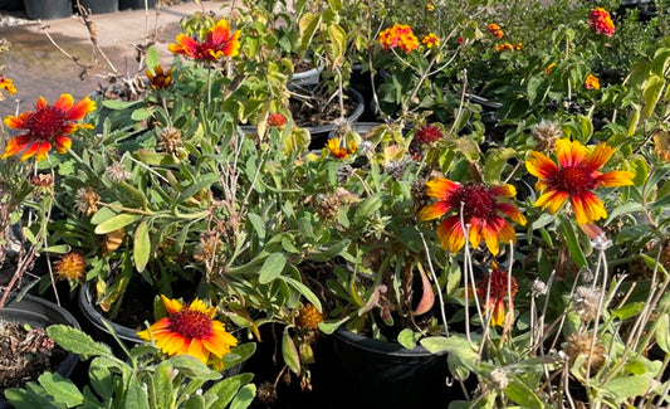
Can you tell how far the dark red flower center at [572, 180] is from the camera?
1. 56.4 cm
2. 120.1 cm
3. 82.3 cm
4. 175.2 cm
3.
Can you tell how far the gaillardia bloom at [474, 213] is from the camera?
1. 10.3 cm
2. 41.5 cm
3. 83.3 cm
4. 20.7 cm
3.
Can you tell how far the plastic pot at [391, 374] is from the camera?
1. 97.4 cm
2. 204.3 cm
1.
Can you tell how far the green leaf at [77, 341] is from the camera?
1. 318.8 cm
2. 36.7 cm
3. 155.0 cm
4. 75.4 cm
4.
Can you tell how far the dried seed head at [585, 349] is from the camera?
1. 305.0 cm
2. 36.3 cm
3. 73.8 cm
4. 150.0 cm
3.
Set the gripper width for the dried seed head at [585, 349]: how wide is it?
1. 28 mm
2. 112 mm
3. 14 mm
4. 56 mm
1.
